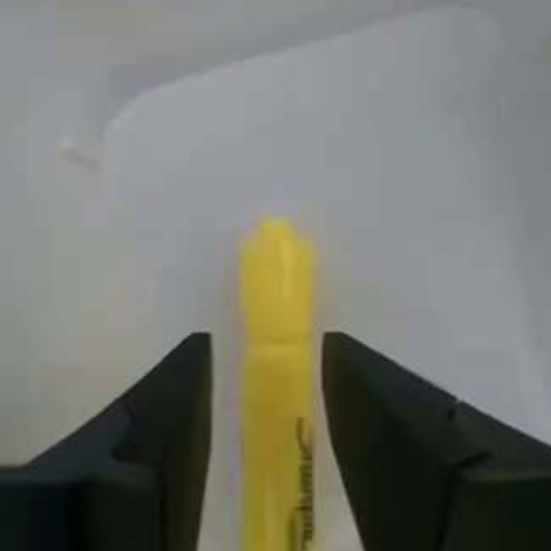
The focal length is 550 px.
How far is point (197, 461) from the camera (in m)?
0.08
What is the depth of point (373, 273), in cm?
14.2
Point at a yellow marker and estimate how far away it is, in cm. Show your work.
Position in the image: (278, 346)
Opposite edges: (241, 391), (311, 391)
Size in pixels = 311 - 241 = 70 px
Real size: about 1.5 cm
Depth = focal length * real size / size in pixels = 550 * 1.5 / 70 = 11.8 cm
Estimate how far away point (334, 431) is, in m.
0.10
